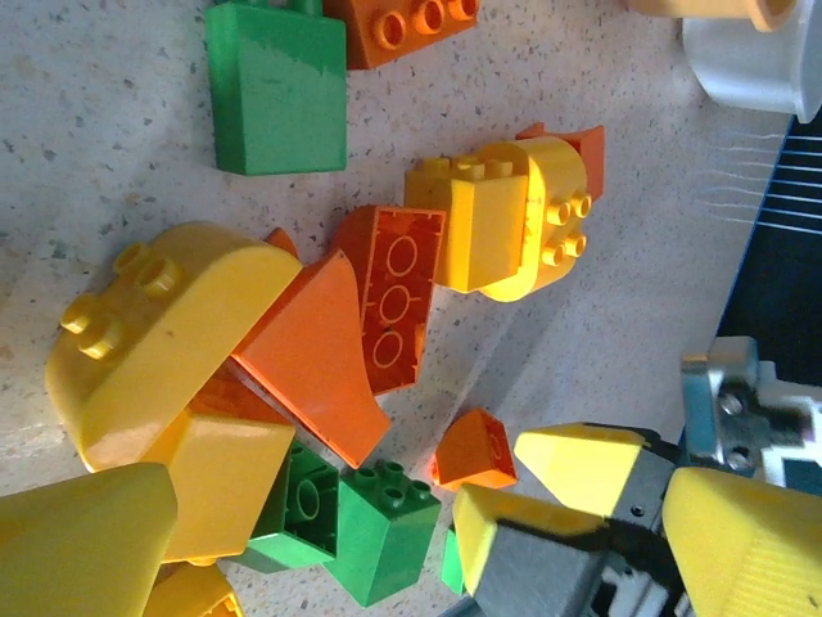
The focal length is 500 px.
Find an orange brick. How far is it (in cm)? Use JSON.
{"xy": [389, 243], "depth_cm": 15.5}
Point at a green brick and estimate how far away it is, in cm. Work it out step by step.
Pixel: (275, 58)
Edges: (212, 89), (345, 81)
Size in the image = √((345 - 212)² + (89 - 81)²) = 133 px
Actual size ≈ 3.4 cm
Depth = focal length × actual size / size in the image = 500 × 3.4 / 133 = 12.8 cm
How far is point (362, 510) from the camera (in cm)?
19.0
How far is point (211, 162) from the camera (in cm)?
13.1
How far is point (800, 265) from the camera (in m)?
0.614
